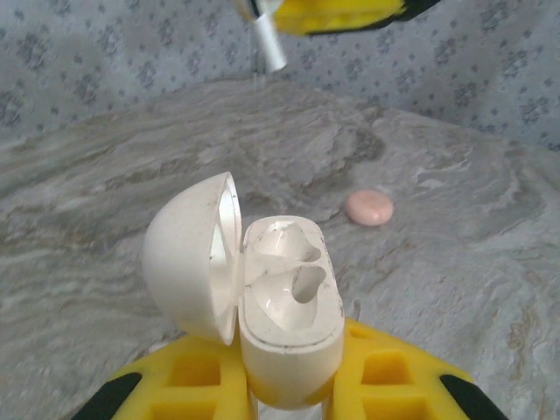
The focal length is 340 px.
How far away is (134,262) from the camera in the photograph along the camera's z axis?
303 mm

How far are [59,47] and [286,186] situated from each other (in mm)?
402

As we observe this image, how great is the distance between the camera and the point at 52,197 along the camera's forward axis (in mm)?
374

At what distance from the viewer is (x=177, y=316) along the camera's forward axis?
0.060 metres

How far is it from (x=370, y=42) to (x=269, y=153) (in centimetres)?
39.3

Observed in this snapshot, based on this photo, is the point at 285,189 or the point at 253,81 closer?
the point at 285,189

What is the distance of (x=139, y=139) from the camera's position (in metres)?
0.493

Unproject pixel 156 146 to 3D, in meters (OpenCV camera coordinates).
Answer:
(-0.179, -0.089, 0.478)

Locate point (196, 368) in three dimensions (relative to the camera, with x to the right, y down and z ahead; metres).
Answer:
(-0.018, 0.032, 0.070)

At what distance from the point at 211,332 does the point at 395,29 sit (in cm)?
73.6

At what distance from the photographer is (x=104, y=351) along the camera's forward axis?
0.236m

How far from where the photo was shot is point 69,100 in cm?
53.5

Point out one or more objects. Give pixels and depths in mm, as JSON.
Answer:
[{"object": "pink round disc", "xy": [369, 207], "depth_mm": 355}, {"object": "white charging case", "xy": [289, 306], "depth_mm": 70}]

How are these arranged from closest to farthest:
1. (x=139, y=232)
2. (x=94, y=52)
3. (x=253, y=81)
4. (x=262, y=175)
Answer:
(x=139, y=232) < (x=262, y=175) < (x=94, y=52) < (x=253, y=81)

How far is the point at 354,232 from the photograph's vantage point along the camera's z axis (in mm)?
351

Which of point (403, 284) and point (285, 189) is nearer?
point (403, 284)

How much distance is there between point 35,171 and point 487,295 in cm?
50.7

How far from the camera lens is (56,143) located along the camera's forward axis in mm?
472
